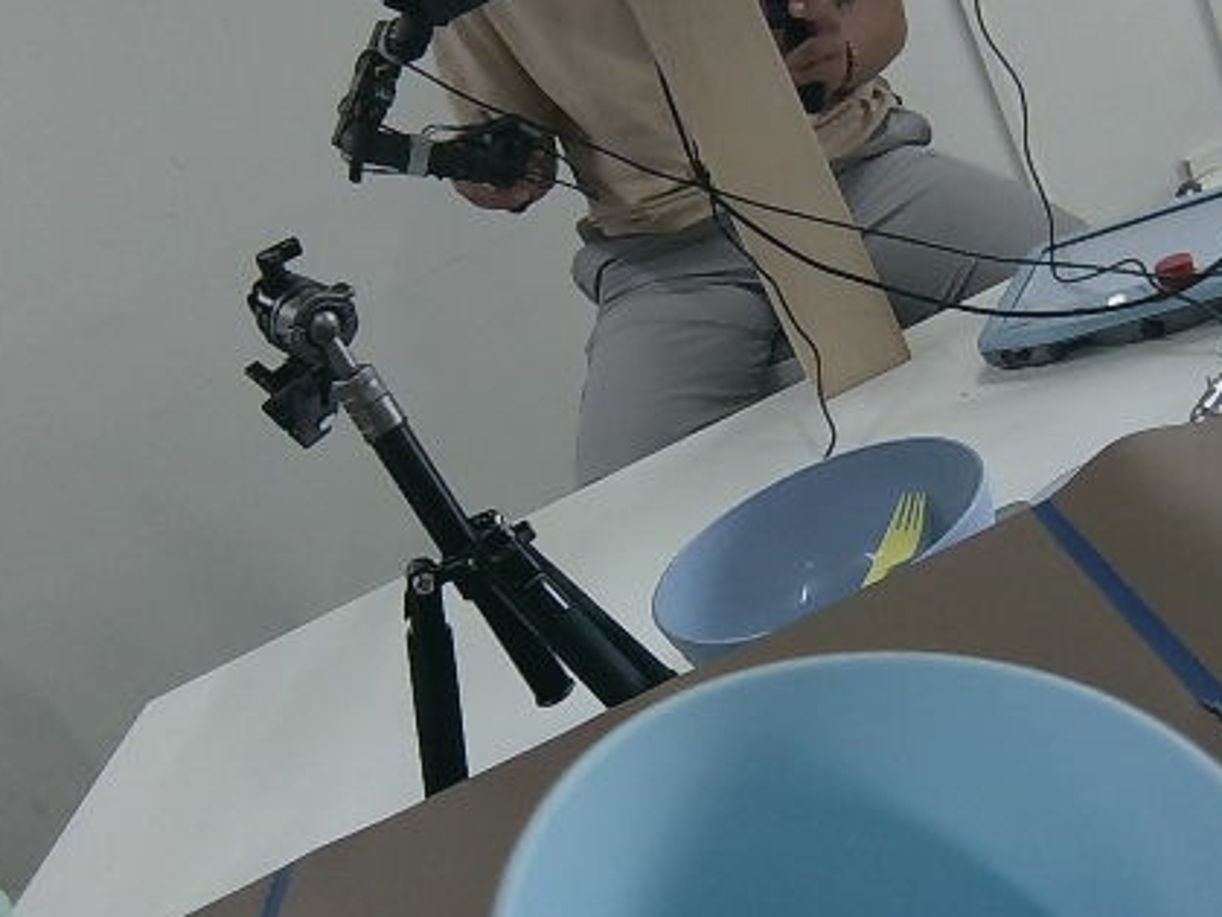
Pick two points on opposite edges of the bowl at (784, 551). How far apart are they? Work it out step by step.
True size ≈ 19.5 cm
Opposite edges: (653, 617), (977, 457)
Apparent size = √((977 - 653)² + (617 - 457)²) = 361 px
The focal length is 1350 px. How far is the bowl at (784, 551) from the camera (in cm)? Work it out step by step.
Depth = focal length × true size / apparent size = 1350 × 19.5 / 361 = 72.9 cm
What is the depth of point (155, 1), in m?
2.14
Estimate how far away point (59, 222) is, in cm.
222.4
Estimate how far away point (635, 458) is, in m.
1.42
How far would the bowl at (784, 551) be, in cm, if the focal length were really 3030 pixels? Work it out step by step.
Depth = focal length × true size / apparent size = 3030 × 19.5 / 361 = 163.7 cm
